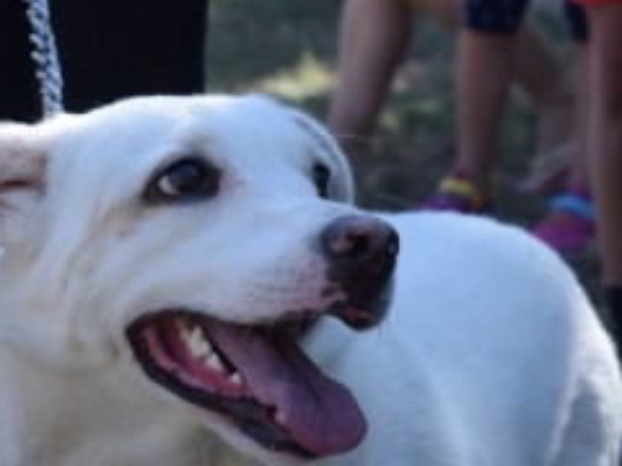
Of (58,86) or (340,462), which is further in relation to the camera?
(58,86)

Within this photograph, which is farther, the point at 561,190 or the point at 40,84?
the point at 561,190

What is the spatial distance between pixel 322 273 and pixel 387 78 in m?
4.71

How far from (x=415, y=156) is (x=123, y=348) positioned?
5105mm

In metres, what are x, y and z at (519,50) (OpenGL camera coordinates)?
(0.66, 0.58, -7.11)

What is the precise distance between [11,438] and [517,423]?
72 centimetres

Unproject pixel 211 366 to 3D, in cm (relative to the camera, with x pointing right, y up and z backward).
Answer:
(-10, -14, -230)

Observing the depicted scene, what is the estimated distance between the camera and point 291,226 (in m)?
2.25

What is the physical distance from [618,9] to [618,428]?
175cm

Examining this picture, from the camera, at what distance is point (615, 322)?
4972 mm

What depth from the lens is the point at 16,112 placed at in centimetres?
331

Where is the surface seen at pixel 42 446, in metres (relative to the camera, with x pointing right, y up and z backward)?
(-0.29, -0.23, -2.41)

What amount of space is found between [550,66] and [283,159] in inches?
190

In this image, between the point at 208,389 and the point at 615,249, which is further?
the point at 615,249

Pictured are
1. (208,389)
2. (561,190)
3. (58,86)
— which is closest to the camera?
(208,389)

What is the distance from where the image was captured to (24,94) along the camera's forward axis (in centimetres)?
331

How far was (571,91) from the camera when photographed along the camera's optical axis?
7.18 meters

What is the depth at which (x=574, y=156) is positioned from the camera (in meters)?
6.77

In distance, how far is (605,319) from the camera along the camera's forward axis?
5.65 meters

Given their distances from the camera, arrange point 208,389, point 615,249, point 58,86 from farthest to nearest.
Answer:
point 615,249 → point 58,86 → point 208,389

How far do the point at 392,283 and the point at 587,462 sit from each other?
0.90m

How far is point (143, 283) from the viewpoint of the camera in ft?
7.54

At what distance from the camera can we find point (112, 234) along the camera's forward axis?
235 cm
